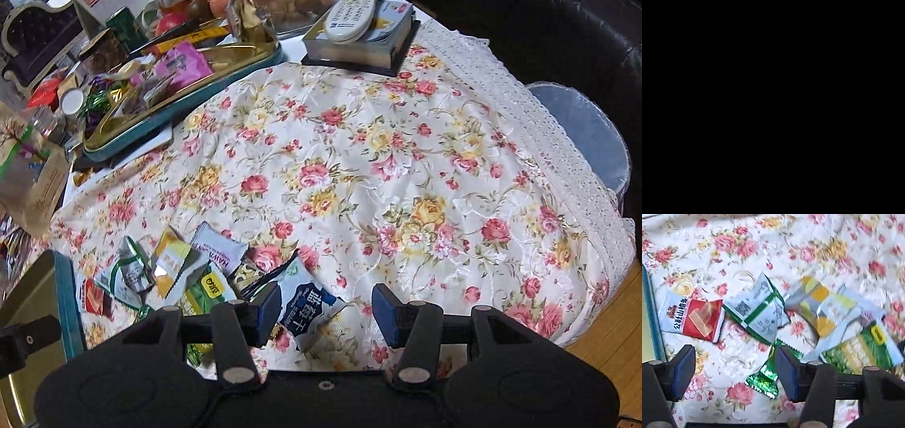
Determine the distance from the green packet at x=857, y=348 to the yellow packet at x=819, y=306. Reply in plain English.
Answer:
Measured in 3D, the distance from the green packet at x=857, y=348 to the yellow packet at x=819, y=306 is 6 centimetres.
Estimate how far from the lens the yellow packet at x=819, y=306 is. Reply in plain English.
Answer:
The yellow packet at x=819, y=306 has a depth from the camera of 25 centimetres.
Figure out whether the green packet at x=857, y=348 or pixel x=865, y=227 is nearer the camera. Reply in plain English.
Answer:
Between pixel x=865, y=227 and the green packet at x=857, y=348, the one closer to the camera is the green packet at x=857, y=348.
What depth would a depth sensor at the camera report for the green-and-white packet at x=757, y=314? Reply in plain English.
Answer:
The green-and-white packet at x=757, y=314 sits 25 centimetres from the camera.
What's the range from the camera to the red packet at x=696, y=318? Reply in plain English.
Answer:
Relative to the camera, the red packet at x=696, y=318 sits at a depth of 26 centimetres.
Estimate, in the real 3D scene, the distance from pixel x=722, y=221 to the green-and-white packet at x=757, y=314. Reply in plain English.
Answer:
The real-world distance between pixel x=722, y=221 and the green-and-white packet at x=757, y=314 is approximately 15 centimetres.
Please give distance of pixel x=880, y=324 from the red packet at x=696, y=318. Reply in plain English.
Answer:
The red packet at x=696, y=318 lies at a distance from pixel x=880, y=324 of about 18 centimetres.
